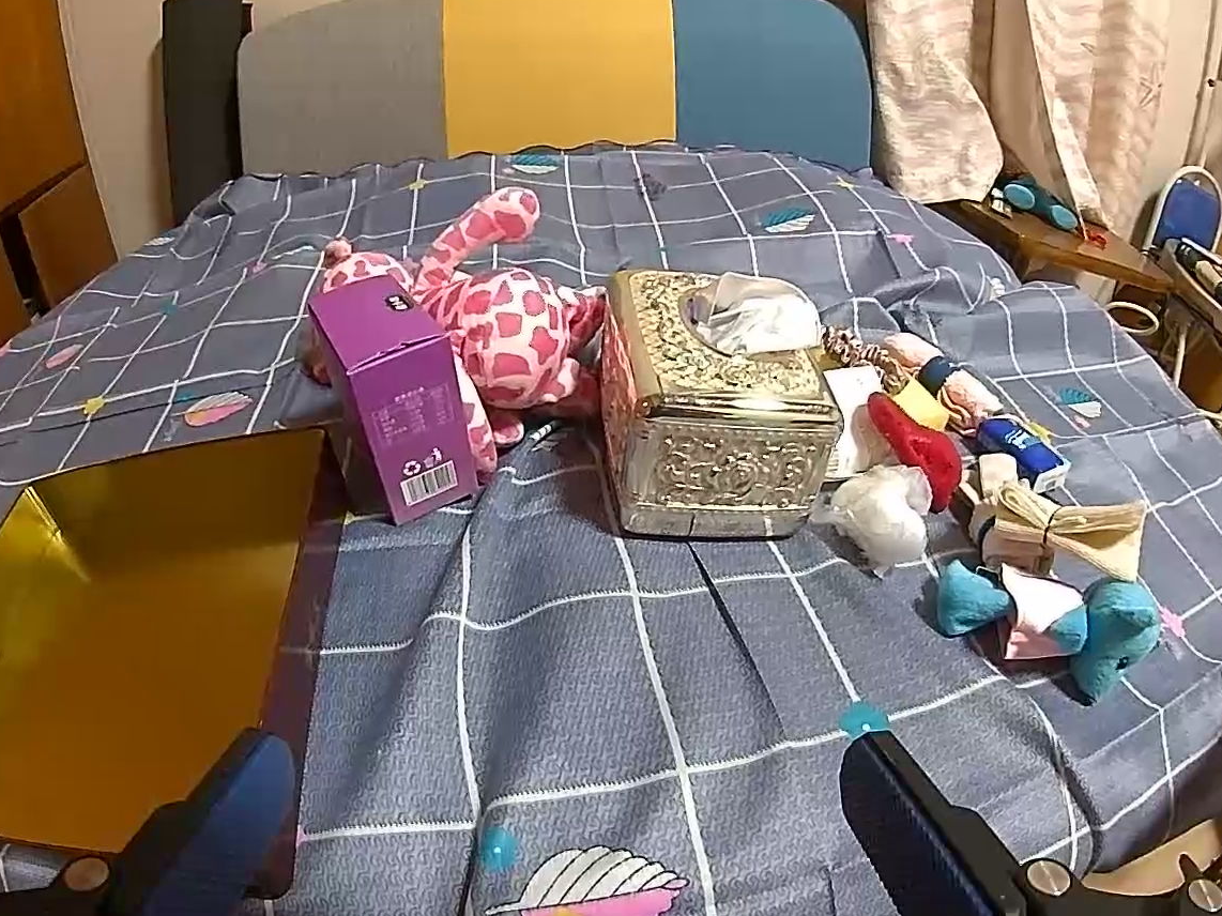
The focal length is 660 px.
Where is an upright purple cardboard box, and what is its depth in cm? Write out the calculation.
Position in the image: (400, 402)
Edges: (344, 413), (458, 376)
Size in pixels = √((458 - 344)² + (413 - 376)²) = 120 px
Actual size ≈ 6.5 cm
Depth = focal length · actual size / size in pixels = 660 · 6.5 / 120 = 35.8 cm
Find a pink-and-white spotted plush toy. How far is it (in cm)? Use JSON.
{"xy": [507, 317], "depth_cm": 37.8}
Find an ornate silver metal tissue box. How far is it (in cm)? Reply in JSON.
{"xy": [721, 424], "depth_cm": 32.9}
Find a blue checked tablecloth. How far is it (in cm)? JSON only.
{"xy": [625, 681], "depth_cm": 32.2}
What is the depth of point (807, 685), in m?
0.32
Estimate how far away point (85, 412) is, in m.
0.53
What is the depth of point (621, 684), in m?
0.32
